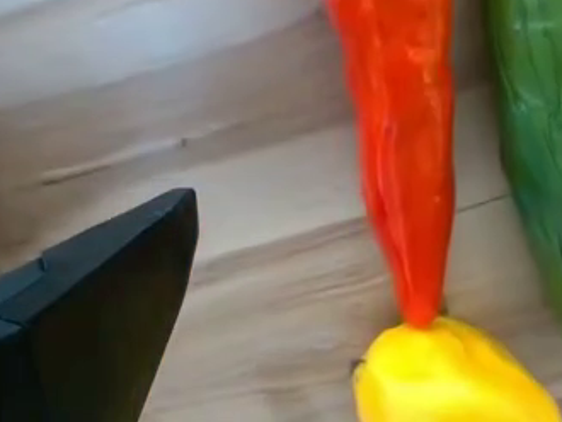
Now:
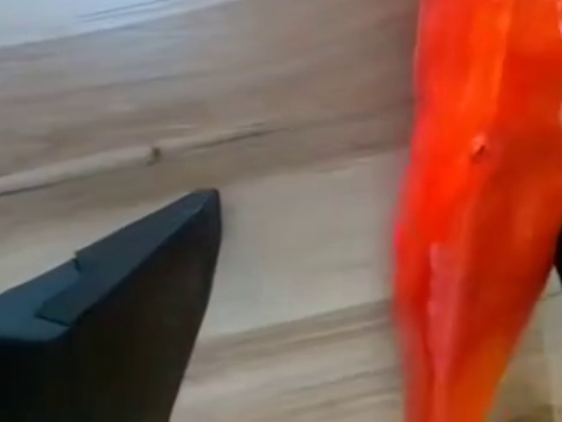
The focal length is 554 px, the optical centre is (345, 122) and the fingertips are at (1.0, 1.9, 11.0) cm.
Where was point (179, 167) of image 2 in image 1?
[199, 148]
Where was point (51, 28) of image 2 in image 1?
[122, 72]
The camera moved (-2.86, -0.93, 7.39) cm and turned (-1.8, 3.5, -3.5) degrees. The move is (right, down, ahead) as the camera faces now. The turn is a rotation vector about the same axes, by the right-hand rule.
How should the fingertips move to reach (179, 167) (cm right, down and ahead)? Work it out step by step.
Match in image 1: (199, 148)
Lens distortion: small
Without the rotation = (199, 148) rotated by (1.8, -3.5, 3.5) degrees = (161, 121)
Disparity in y = 121 - 167 = -46 px
Pixels from centre = 121 - 122 = -1 px
Depth = (focal length * move down - pixels from centre * move ahead) / disparity = (554 * (-0.93) - (-1) * 7.39) / (-46) = (-515.22 - (-7.39)) / (-46) = -507.83 / (-46) = 11.0 cm
Right of the camera = (x - centre x) * depth / focal length = (179 - 345) * 11.0 / 554 = -3.3 cm
Down from the camera = (y - centre y) * depth / focal length = (167 - 122) * 11.0 / 554 = 0.9 cm
From the fingertips = (right, down, depth) - fingertips = (-3.3, 0.9, 11.0) - (1.0, 1.9, 11.0) = (-4.3, -1.0, 0.0) cm
If I closed now, would that point be between the fingertips? maybe
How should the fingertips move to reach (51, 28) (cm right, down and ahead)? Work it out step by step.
Match in image 1: (122, 72)
Lens distortion: small
Without the rotation = (122, 72) rotated by (1.8, -3.5, 3.5) degrees = (85, 38)
Disparity in x = 85 - 51 = 34 px
Pixels from centre = 85 - 345 = -260 px
Depth = (focal length * move right - pixels from centre * move ahead) / disparity = (554 * (-2.86) - (-260) * 7.39) / 34 = (-1584.44 - (-1921.4)) / 34 = 336.96 / 34 = 9.9 cm
Right of the camera = (x - centre x) * depth / focal length = (51 - 345) * 9.9 / 554 = -5.3 cm
Down from the camera = (y - centre y) * depth / focal length = (28 - 122) * 9.9 / 554 = -1.7 cm
From the fingertips = (right, down, depth) - fingertips = (-5.3, -1.7, 9.9) - (1.0, 1.9, 11.0) = (-6.3, -3.6, -1.1) cm
If I closed now, would that point be between the fingertips? no
